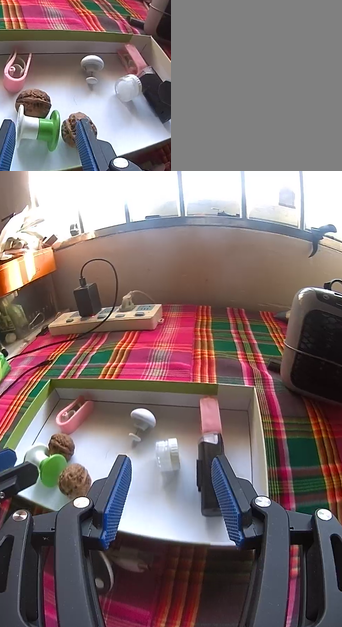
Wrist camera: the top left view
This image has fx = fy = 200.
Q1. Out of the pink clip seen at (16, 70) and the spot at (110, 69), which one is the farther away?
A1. The spot at (110, 69)

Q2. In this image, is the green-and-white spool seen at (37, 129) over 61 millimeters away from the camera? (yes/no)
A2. Yes

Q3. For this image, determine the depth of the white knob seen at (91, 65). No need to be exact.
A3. About 222 millimeters

